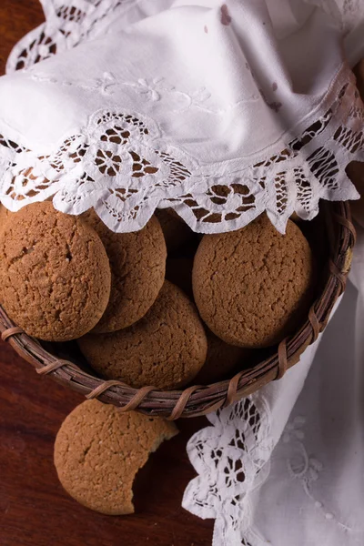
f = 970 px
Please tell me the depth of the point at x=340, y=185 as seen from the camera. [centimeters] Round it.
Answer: The camera is 48 cm from the point at x=340, y=185.
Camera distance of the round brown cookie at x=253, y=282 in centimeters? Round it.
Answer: Maybe 48 cm.
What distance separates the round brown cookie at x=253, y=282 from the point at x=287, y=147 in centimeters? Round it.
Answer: Roughly 7 cm in a straight line.
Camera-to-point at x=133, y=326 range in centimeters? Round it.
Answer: 48 cm or so.
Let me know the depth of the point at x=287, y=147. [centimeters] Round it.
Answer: Depth: 47 cm.
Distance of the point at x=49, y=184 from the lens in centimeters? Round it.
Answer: That's 45 cm.
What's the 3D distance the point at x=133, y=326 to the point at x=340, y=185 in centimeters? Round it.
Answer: I get 12 cm.
